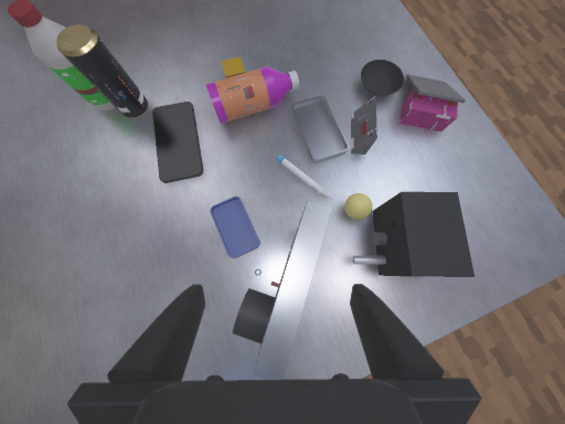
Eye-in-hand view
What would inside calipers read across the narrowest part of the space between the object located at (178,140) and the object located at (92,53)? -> 1.3 cm
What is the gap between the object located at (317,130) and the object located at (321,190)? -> 3.0 cm
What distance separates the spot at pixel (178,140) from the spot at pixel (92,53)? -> 15.0 cm
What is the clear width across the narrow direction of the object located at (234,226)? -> 4.9 cm
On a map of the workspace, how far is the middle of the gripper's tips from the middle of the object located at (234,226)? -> 11.0 cm
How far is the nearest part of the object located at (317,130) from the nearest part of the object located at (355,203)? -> 8.0 cm
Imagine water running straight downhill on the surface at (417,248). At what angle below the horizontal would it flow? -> 0°
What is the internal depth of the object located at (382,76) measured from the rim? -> 1.6 cm
